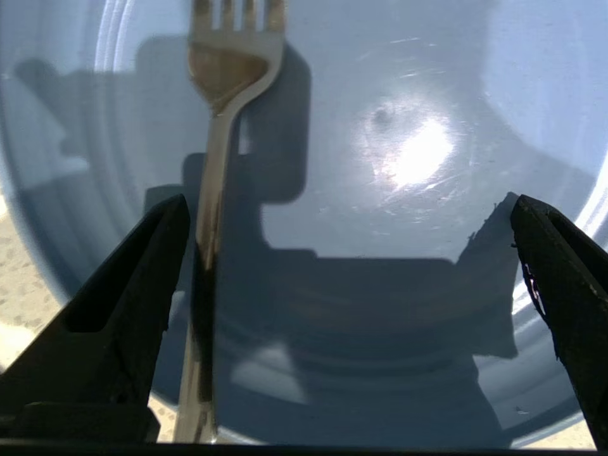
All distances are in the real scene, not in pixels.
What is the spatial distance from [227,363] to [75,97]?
3.52 inches

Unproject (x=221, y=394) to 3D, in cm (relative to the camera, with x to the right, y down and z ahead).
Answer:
(-2.7, 5.4, 13.2)

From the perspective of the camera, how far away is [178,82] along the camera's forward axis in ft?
0.39

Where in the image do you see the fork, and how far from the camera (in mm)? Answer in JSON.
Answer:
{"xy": [214, 189], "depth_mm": 117}

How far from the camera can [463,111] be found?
113 mm

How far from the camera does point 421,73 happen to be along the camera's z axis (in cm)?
11.1

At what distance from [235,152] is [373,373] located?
82 millimetres

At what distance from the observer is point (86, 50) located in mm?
109

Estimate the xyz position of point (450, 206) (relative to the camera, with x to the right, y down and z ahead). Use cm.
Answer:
(4.2, -0.6, 11.8)

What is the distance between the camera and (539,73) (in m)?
0.11

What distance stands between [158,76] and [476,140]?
0.300 feet

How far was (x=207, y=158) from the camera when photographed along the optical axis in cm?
11.6

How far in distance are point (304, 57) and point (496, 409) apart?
12.0 cm

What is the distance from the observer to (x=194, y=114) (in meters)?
0.12

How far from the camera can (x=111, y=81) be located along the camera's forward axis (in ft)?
0.37
